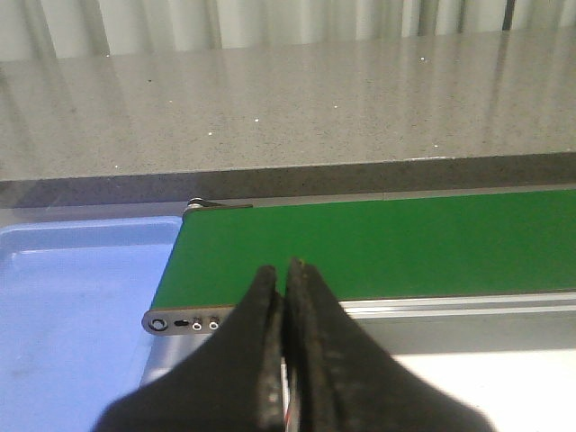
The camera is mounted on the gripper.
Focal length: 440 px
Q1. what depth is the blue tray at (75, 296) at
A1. about 49.0 cm

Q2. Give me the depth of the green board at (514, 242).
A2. about 40.8 cm

